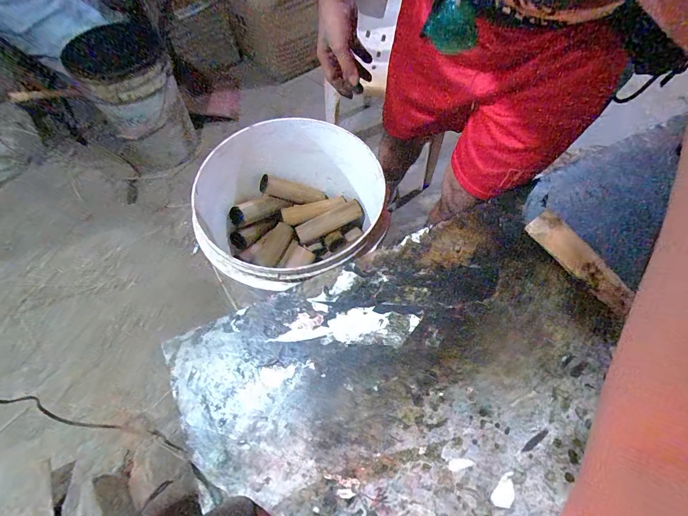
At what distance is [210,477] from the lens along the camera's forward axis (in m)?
0.440

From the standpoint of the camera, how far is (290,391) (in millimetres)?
484

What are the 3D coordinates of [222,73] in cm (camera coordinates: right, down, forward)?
(-38.5, -58.7, 109.1)

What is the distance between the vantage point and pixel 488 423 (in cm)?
46.6

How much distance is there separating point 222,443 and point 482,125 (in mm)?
611

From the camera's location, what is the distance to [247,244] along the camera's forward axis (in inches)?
33.98

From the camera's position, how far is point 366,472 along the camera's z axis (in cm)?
44.2

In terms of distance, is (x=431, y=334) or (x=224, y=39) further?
(x=224, y=39)

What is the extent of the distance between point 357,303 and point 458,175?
12.35 inches

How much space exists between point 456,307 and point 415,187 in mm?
769

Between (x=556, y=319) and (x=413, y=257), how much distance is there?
23.3 cm

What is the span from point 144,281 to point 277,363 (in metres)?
0.765

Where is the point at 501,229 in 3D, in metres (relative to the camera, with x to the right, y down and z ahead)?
(0.270, -0.048, 0.589)

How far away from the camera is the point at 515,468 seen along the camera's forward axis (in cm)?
44.4

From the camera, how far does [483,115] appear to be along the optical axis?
1.793 feet

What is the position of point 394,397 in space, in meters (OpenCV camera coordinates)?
(0.071, 0.195, 0.480)

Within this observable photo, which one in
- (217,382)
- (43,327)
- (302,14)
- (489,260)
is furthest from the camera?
(302,14)

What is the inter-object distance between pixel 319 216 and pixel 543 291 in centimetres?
55.7

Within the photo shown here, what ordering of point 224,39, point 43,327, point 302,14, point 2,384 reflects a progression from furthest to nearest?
point 302,14 → point 224,39 → point 43,327 → point 2,384

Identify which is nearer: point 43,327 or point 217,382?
point 217,382

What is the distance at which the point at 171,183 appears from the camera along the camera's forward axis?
3.826 ft

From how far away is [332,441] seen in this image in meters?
0.454
